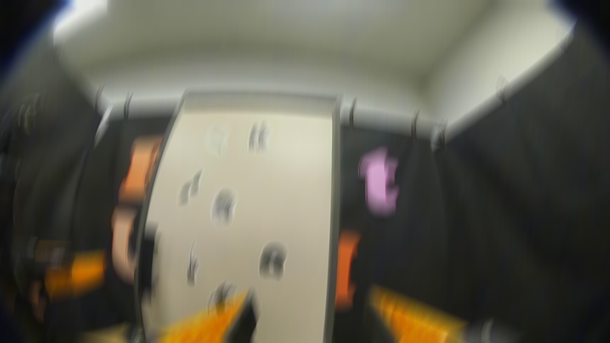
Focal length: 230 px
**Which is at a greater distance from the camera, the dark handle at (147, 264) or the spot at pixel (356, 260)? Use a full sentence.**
When the dark handle at (147, 264) and the spot at pixel (356, 260) are compared by camera distance, the farther is the spot at pixel (356, 260).

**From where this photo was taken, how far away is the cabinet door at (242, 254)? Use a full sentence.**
Looking through the camera, the cabinet door at (242, 254) is about 14.5 inches away.

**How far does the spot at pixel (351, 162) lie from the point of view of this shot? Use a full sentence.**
Along the camera's viewing axis, the spot at pixel (351, 162) is 45.4 inches out.

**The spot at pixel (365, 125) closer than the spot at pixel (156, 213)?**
no

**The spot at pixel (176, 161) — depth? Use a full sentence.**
Seen from the camera, the spot at pixel (176, 161) lies at a depth of 16.8 inches.

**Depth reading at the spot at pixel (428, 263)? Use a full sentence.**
Relative to the camera, the spot at pixel (428, 263) sits at a depth of 34.8 inches.

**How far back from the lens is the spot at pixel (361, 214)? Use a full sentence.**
The spot at pixel (361, 214) appears at a camera distance of 40.6 inches.

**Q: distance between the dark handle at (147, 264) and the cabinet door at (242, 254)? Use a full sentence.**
Going straight from the dark handle at (147, 264) to the cabinet door at (242, 254) covers 7.7 inches.

